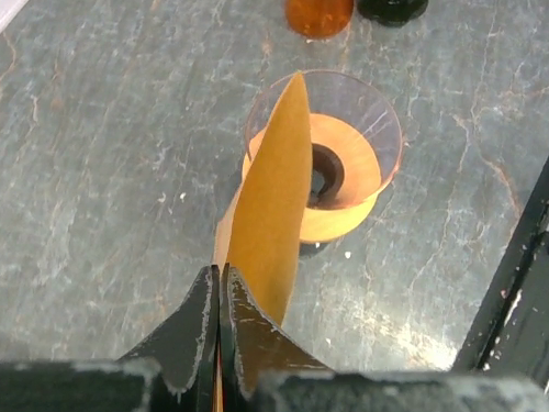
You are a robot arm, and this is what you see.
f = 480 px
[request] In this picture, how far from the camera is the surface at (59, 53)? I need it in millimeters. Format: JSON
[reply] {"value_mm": 617}
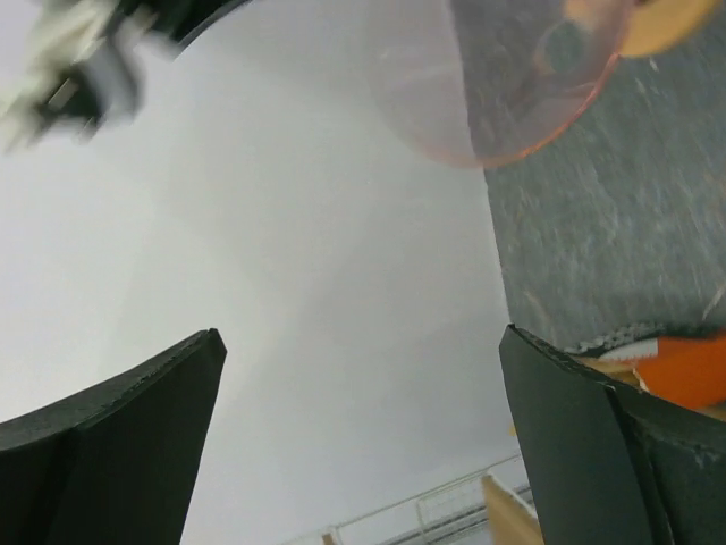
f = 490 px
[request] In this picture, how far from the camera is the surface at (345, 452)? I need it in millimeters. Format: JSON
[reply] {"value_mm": 815}
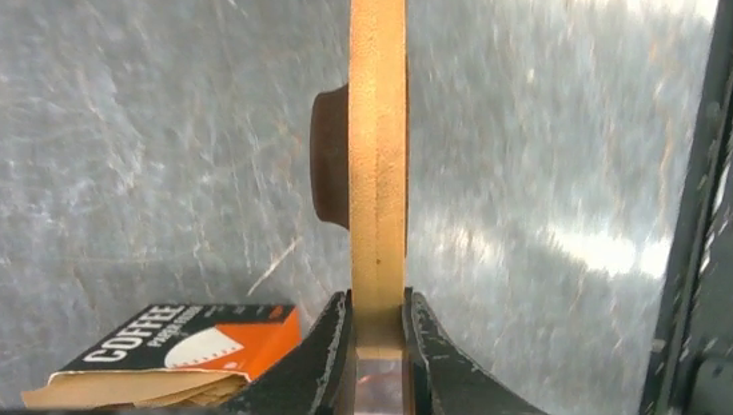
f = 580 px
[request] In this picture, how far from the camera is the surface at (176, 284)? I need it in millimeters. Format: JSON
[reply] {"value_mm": 493}
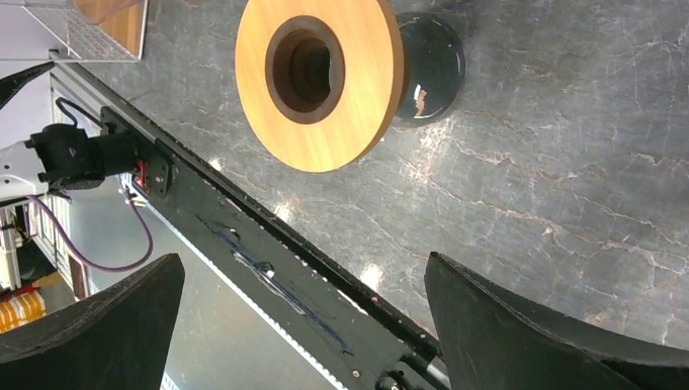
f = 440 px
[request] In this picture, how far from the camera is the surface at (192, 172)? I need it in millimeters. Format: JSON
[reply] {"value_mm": 592}
